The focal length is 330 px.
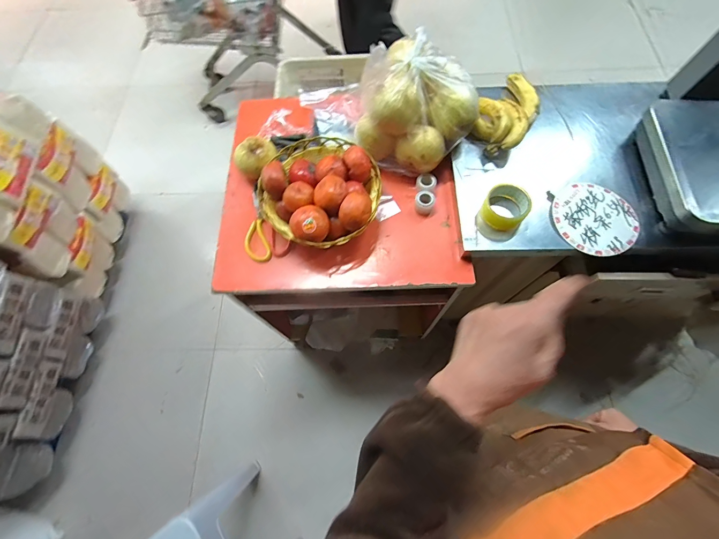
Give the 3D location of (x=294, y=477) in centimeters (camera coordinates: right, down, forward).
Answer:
(-25.7, 82.1, 128.8)

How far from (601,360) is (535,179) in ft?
3.589

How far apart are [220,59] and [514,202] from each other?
1867mm

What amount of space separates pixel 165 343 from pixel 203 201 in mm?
737

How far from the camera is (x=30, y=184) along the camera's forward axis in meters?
1.101

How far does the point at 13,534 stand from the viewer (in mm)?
1149

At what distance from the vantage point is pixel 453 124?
69.1 centimetres

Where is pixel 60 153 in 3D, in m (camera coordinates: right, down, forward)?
(-1.115, -0.432, 1.213)

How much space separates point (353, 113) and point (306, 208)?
1.289ft

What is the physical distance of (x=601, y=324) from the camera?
1410mm

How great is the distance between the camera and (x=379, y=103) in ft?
2.147

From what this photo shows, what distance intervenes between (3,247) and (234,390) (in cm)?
90.6

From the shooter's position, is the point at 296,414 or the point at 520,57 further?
the point at 520,57

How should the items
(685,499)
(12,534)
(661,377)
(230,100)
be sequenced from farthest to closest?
1. (230,100)
2. (661,377)
3. (12,534)
4. (685,499)

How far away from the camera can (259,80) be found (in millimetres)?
2113

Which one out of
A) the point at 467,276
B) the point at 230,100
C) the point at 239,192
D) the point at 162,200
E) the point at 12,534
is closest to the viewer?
the point at 467,276

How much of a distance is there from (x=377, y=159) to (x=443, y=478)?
64.4 centimetres

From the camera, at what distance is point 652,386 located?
1.389 meters

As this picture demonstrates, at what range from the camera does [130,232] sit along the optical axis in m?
1.684

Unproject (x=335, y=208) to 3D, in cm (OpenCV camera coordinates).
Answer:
(-4.6, -11.9, 63.2)

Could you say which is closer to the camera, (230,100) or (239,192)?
(239,192)

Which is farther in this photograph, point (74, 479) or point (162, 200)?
point (162, 200)

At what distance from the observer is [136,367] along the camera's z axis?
142.6cm
